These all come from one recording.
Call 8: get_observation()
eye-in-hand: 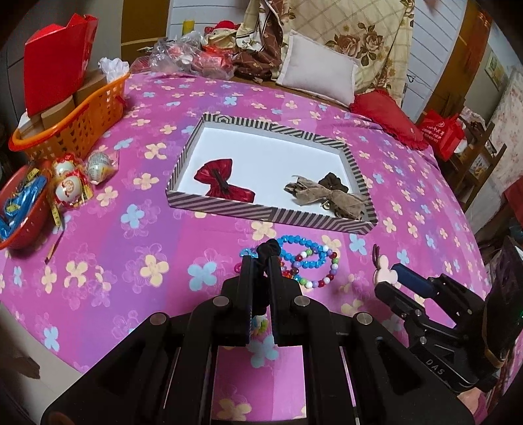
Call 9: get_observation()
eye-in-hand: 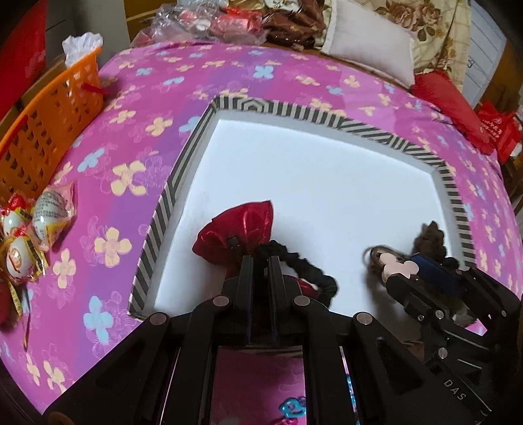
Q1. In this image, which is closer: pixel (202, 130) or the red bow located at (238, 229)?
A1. I'd say the red bow located at (238, 229).

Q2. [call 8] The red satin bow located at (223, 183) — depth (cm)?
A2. Approximately 28.9 cm.

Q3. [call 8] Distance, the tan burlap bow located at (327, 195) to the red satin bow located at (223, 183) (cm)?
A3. approx 16.3 cm

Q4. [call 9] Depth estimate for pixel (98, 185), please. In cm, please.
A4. Pixel (98, 185) sits about 17.3 cm away.

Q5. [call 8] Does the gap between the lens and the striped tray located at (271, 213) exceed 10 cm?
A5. Yes.

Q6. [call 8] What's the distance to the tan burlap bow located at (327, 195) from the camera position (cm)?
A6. Approximately 31.4 cm.

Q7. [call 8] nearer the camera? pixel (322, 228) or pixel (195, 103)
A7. The closer one is pixel (322, 228).

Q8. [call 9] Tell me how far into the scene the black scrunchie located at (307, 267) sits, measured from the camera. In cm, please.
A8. Approximately 14.5 cm.

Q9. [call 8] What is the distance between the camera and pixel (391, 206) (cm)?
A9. Maybe 39.5 cm.

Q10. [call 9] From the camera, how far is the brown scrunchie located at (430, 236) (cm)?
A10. 15.9 cm, roughly.

